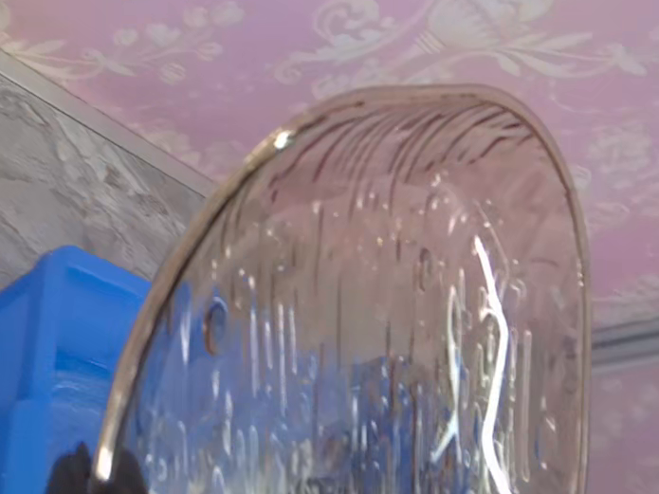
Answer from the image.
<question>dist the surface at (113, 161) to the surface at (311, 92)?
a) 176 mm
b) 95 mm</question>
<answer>a</answer>
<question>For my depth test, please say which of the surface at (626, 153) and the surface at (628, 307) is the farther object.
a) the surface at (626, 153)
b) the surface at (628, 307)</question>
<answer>b</answer>
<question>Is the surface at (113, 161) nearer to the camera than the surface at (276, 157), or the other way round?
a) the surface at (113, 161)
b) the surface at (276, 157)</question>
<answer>b</answer>
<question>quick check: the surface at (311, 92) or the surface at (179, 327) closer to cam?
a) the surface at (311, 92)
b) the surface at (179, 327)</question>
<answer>b</answer>
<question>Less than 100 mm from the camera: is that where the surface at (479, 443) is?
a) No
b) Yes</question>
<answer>a</answer>
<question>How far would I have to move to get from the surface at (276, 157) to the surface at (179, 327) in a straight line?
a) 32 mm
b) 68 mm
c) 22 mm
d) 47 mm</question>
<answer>a</answer>
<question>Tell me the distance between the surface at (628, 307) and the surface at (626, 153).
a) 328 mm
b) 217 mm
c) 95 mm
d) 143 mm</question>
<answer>a</answer>
